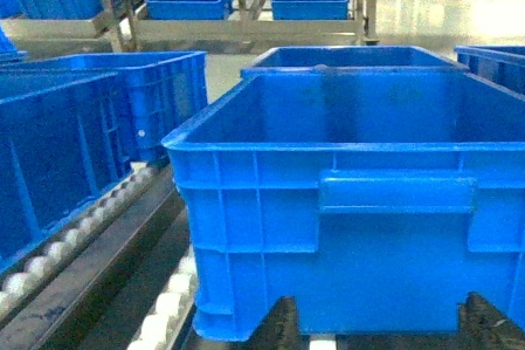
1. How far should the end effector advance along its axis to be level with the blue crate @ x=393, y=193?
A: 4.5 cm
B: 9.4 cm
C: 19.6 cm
C
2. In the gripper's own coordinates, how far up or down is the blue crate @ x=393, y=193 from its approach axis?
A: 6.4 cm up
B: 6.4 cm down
B
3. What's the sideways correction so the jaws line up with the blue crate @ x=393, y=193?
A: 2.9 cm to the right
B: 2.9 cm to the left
A
